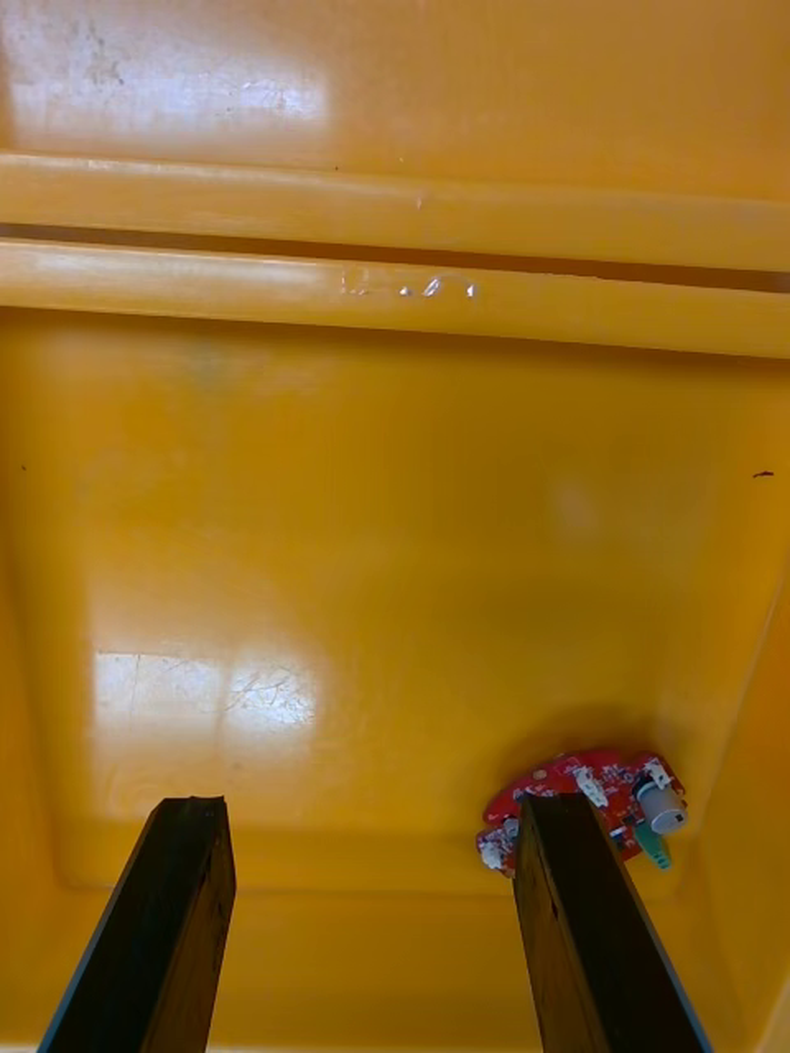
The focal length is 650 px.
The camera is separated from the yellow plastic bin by 222 mm.
